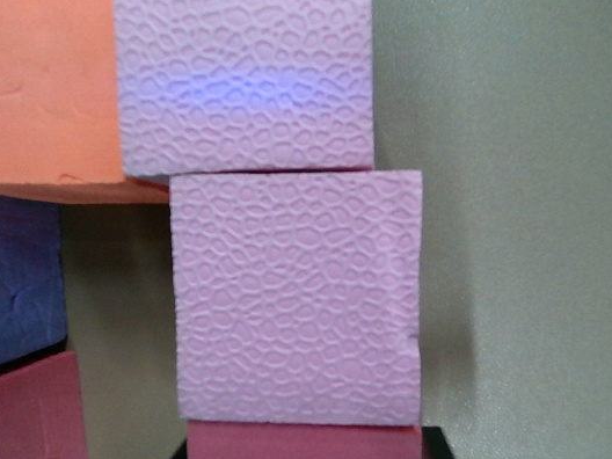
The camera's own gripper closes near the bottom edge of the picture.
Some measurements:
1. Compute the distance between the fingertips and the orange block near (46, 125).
13 cm
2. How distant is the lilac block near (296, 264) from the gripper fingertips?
9 cm
